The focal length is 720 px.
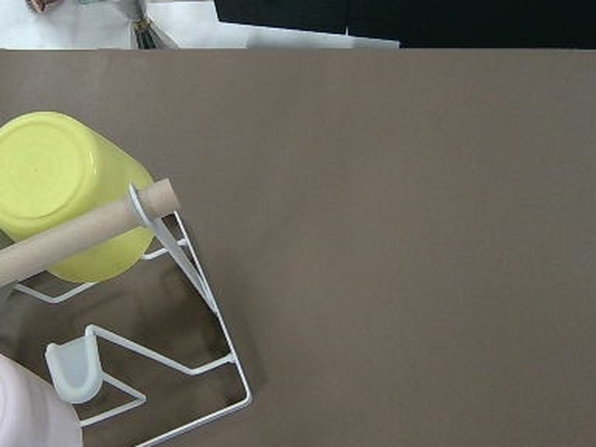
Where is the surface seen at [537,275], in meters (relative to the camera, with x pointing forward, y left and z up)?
(0.442, -0.140, -0.030)

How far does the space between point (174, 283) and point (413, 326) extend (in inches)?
5.73

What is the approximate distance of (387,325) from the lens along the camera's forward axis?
0.435 m

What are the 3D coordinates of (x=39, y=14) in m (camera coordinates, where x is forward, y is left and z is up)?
(0.623, 0.232, 0.188)

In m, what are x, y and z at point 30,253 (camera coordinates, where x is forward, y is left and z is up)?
(0.270, 0.103, -0.012)

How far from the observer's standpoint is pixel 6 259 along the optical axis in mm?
269

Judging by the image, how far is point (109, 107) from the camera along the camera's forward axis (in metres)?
0.485

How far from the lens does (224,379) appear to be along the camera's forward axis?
16.75 inches

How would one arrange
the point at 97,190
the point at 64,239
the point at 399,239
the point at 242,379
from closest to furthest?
the point at 64,239 → the point at 97,190 → the point at 242,379 → the point at 399,239

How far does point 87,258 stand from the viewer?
1.115 feet

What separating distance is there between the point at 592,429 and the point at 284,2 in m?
0.353

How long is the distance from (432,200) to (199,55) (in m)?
0.187

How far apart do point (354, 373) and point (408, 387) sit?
3.1 cm

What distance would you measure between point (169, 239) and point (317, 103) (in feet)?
0.636

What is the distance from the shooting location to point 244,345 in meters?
0.433

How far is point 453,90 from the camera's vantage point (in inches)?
18.96

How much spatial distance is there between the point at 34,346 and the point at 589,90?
1.259 ft

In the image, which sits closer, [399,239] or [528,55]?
[399,239]

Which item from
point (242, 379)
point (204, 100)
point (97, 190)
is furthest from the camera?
point (204, 100)

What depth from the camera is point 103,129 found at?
480mm

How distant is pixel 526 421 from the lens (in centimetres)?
41.6

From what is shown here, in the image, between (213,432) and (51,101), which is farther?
(51,101)
